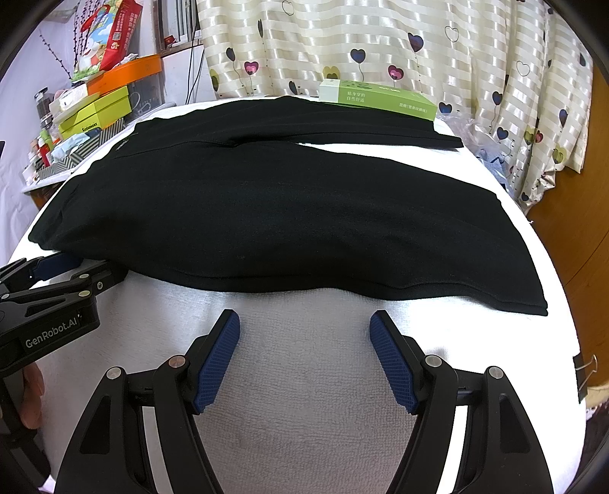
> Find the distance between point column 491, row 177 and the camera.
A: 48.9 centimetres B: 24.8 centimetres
B: 24.8 centimetres
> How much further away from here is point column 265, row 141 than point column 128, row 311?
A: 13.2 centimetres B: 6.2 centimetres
A: 13.2 centimetres
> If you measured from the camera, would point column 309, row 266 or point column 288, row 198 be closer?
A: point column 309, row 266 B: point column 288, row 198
A: point column 309, row 266
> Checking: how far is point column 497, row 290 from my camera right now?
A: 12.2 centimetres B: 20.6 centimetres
A: 12.2 centimetres
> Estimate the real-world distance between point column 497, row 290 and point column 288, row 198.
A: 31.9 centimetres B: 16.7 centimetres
B: 16.7 centimetres
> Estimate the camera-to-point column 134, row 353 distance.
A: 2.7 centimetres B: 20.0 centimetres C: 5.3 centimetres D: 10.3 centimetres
D: 10.3 centimetres
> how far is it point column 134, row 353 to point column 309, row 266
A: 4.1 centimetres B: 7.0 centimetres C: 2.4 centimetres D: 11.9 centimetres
D: 11.9 centimetres
